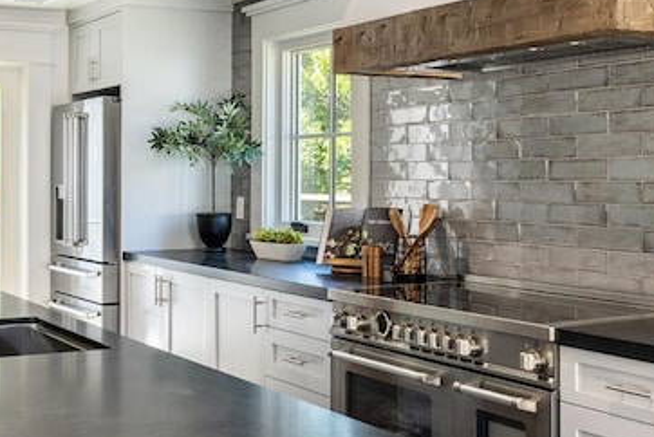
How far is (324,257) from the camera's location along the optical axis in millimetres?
4559

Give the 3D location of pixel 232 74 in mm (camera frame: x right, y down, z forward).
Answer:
(-529, -801, 6027)

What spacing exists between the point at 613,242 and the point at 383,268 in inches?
42.1

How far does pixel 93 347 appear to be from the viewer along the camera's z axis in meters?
2.61

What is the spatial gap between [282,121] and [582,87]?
7.57 ft

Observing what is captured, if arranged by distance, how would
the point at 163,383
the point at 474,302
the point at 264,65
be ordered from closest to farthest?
the point at 163,383 < the point at 474,302 < the point at 264,65

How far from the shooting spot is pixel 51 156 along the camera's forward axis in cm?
643

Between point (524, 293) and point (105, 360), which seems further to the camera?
point (524, 293)

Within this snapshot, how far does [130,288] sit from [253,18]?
157 cm

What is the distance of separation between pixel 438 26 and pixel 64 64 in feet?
11.7

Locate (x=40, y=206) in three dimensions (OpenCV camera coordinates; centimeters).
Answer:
(-170, -7, 641)

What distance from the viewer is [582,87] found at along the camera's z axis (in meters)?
3.61

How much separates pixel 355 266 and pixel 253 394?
243 centimetres

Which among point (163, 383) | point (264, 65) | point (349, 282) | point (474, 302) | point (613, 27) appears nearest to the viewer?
point (163, 383)

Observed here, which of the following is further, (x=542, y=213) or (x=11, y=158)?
(x=11, y=158)

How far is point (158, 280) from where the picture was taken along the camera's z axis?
213 inches

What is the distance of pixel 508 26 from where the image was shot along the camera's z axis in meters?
3.19

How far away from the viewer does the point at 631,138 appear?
135 inches

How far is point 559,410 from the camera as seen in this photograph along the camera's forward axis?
2912 millimetres

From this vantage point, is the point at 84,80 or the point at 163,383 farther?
the point at 84,80

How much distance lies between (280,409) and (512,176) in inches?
90.3

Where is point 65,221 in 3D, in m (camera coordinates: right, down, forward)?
(-1.49, 0.02, 6.19)

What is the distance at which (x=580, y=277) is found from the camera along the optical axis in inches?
142
